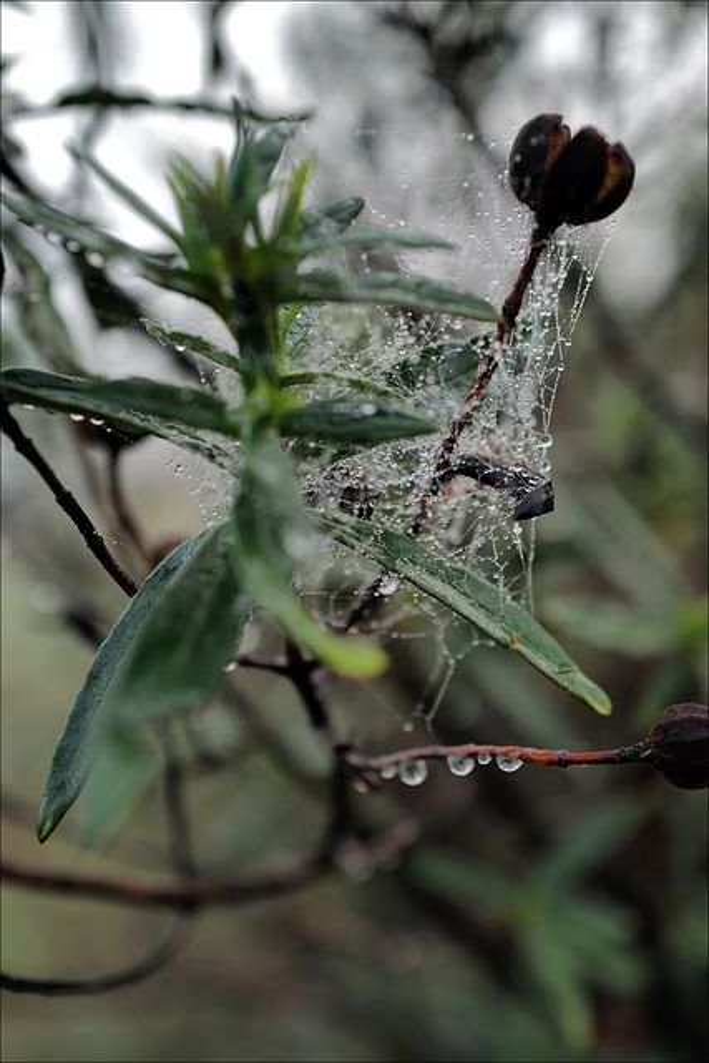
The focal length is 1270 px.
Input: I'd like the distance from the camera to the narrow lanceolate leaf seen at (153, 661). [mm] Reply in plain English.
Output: The narrow lanceolate leaf seen at (153, 661) is at a depth of 81 millimetres.
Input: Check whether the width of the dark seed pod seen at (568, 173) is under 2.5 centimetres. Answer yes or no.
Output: Yes.
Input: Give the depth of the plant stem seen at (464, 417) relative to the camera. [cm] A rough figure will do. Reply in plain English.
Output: In camera coordinates, the plant stem seen at (464, 417) has a depth of 11 centimetres.
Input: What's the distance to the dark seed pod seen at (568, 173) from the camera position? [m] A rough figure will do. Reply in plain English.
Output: In camera coordinates, the dark seed pod seen at (568, 173) has a depth of 0.10 metres.
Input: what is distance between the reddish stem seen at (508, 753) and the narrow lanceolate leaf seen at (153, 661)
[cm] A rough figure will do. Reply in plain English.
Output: Measured point to point, the reddish stem seen at (508, 753) and the narrow lanceolate leaf seen at (153, 661) are 4 centimetres apart.
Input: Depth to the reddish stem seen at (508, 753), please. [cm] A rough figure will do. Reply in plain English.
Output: The range from the camera to the reddish stem seen at (508, 753) is 11 centimetres.
